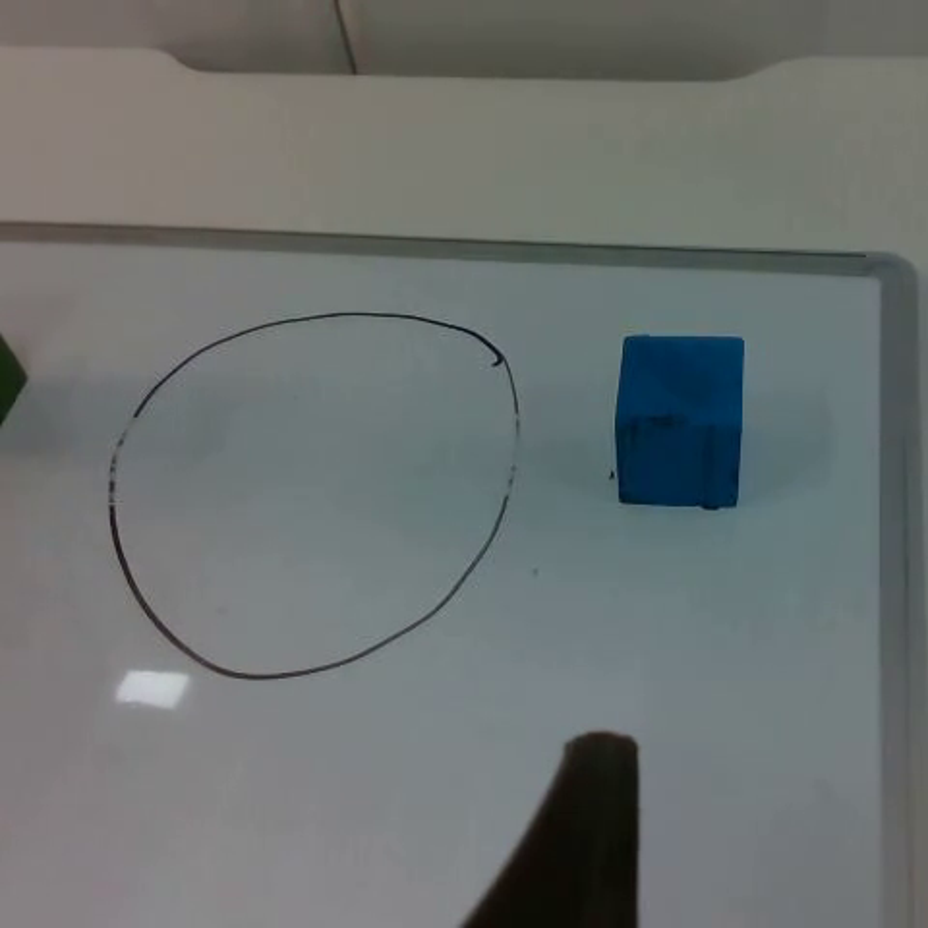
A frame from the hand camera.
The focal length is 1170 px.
For a two-finger grasp, how wide is the blue cube? 1.8in
What's your best estimate of how long the blue cube is? 2.6in
